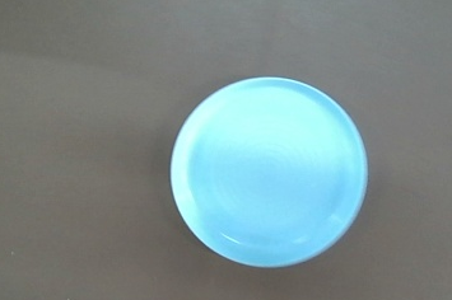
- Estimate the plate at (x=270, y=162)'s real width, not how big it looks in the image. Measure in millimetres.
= 188
